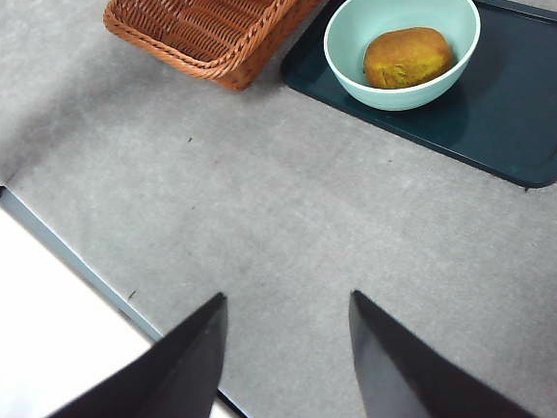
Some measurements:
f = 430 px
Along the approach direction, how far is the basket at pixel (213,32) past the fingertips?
Approximately 41.7cm.
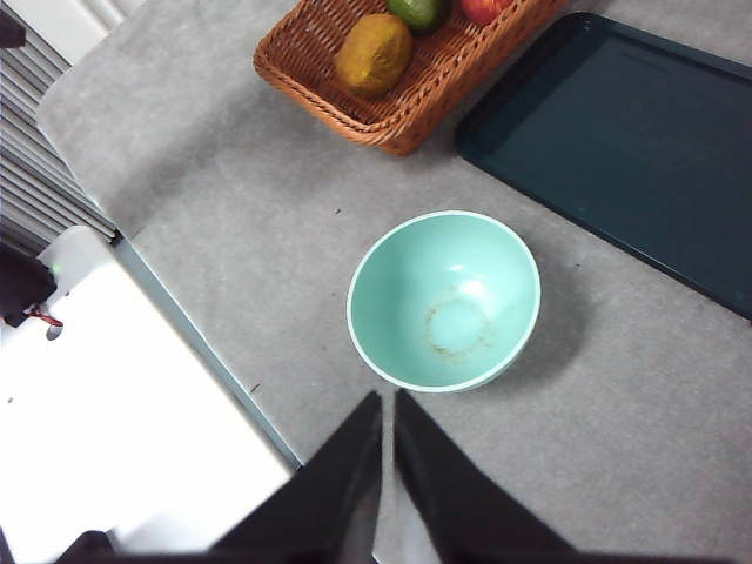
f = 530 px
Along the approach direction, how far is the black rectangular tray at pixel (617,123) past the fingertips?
Approximately 30.4cm.
